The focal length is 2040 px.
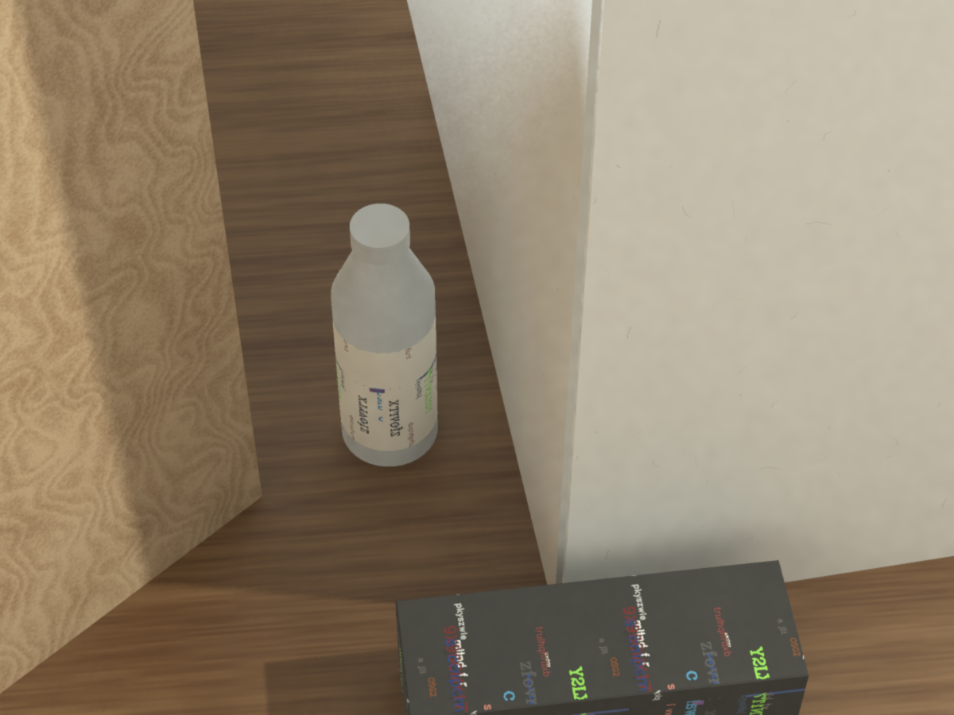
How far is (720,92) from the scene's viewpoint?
0.793 m

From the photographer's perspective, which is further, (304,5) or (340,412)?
(304,5)

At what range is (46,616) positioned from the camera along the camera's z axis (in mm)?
1041

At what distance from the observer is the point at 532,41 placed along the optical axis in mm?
894

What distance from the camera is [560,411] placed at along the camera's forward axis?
96.4 centimetres

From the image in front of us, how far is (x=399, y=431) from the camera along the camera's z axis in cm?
111.8

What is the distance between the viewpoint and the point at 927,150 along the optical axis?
33.13 inches

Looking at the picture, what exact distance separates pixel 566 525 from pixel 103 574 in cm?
24.2

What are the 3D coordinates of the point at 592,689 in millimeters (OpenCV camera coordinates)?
(55, 159, 977)

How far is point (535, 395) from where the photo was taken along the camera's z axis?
3.405 feet

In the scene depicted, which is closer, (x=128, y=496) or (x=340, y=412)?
(x=128, y=496)

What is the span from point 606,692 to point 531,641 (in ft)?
0.147

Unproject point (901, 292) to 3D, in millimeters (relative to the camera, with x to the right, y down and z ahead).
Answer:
(190, -29, 914)

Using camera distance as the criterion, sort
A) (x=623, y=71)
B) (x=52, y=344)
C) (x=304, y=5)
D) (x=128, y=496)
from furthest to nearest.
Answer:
(x=304, y=5)
(x=128, y=496)
(x=52, y=344)
(x=623, y=71)

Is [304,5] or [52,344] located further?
[304,5]

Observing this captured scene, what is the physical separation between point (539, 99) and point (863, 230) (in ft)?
0.498

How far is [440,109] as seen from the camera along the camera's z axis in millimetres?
1279

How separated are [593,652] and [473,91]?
1.041ft

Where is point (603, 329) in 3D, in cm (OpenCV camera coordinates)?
(5.5, -1.2, 89.5)

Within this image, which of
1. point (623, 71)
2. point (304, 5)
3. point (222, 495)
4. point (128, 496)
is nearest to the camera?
point (623, 71)

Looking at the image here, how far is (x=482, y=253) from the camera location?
46.13 inches

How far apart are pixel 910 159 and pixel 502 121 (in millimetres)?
244

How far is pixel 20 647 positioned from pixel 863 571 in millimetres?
446
